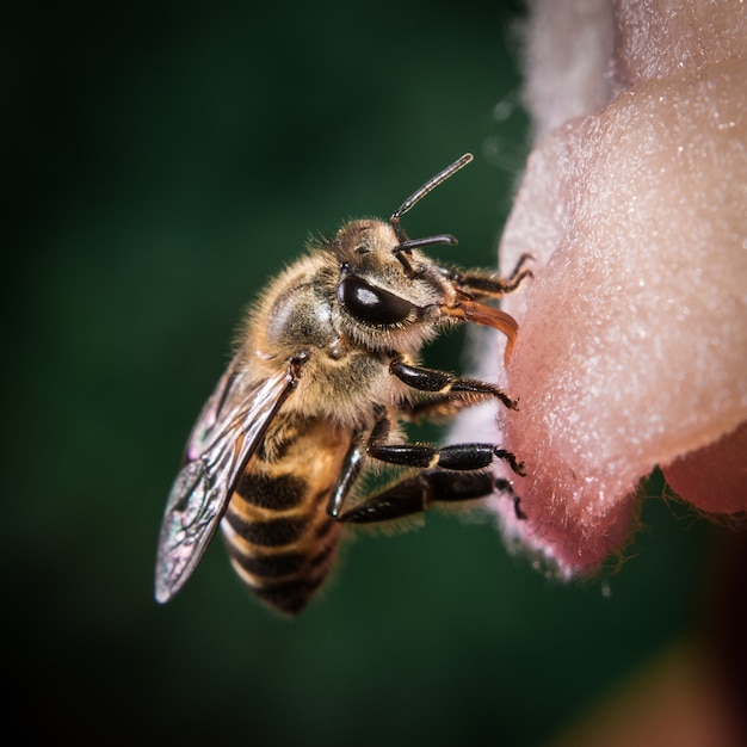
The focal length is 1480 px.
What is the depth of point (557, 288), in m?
0.03
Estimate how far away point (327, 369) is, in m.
0.04
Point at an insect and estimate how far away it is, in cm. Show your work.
Position in the image: (334, 412)
Opposite edges: (162, 602), (470, 158)
Size in the image = √((470 - 162)² + (602 - 158)²) = 540 px
Physical size ≈ 1.5 cm
Distance = focal length · physical size / size in the image = 1480 · 1.5 / 540 = 4.1 cm
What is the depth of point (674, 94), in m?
0.03
